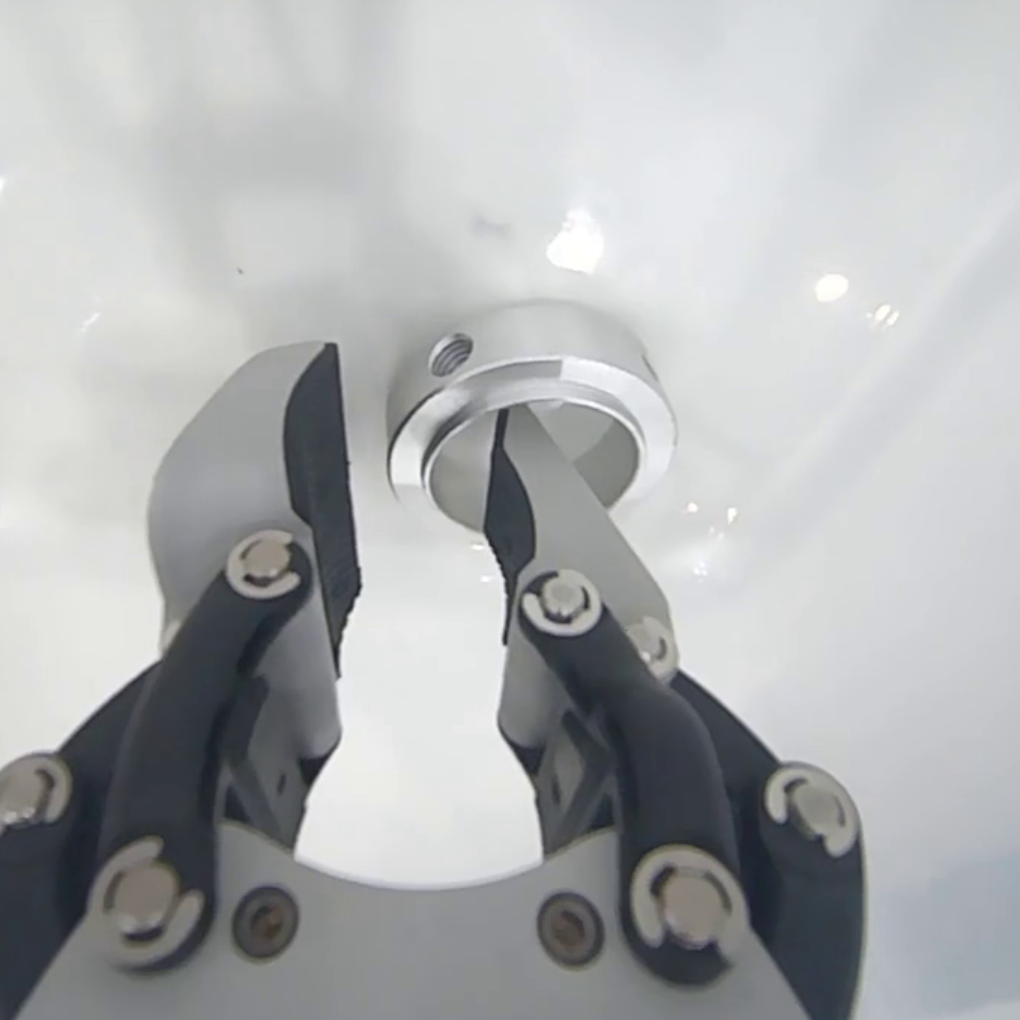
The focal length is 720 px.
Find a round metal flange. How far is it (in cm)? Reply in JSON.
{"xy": [564, 361], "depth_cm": 11.1}
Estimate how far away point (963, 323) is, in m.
0.121
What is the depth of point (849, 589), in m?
0.172
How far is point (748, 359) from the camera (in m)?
0.126
